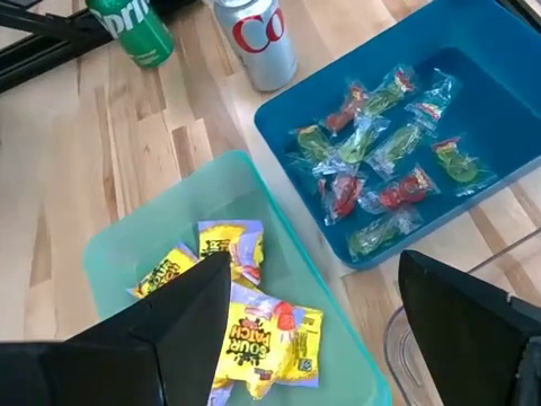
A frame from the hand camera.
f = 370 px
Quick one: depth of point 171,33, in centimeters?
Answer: 54.3
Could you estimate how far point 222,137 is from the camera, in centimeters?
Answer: 44.6
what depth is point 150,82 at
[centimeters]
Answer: 51.6
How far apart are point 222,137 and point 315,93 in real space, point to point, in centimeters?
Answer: 13.1
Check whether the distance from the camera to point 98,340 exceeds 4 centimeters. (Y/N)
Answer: Y
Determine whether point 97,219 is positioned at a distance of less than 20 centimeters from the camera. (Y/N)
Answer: N
